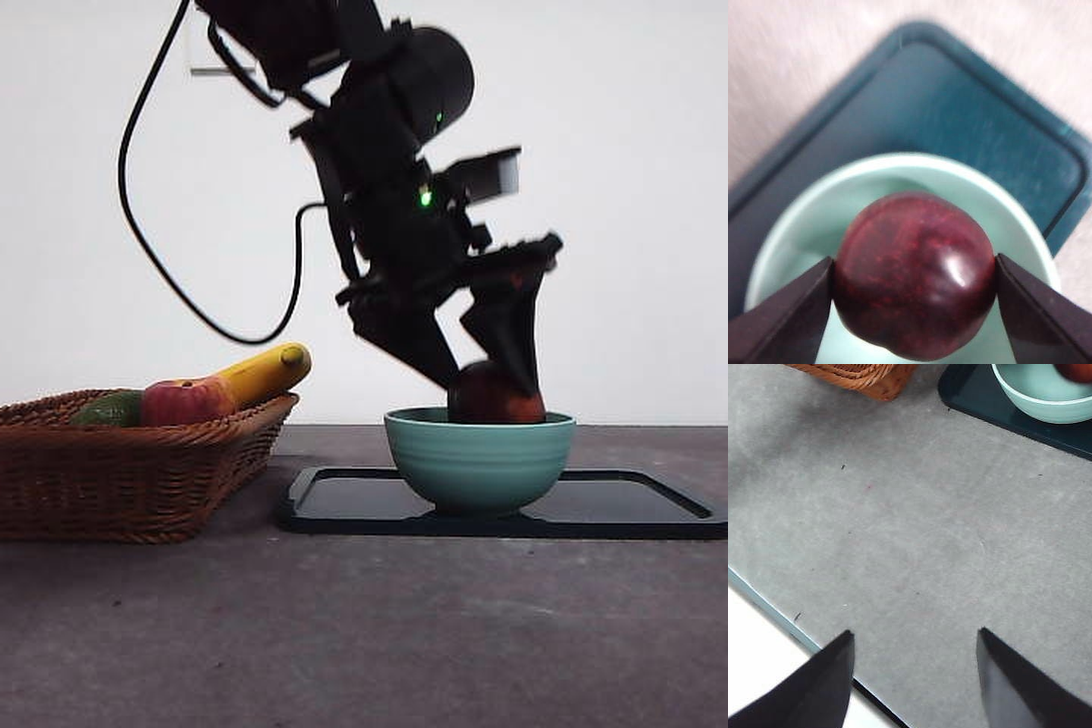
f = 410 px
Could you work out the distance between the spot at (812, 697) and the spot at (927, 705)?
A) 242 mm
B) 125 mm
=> A) 242 mm
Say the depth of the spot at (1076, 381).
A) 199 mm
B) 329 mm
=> B) 329 mm
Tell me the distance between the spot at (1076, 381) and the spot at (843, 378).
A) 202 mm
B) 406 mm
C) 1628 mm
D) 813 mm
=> A) 202 mm
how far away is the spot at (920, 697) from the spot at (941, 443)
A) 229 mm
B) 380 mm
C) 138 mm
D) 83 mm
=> A) 229 mm
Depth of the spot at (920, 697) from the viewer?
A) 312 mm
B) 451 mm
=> A) 312 mm
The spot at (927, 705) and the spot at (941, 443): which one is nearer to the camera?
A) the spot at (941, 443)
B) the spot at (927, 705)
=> B) the spot at (927, 705)
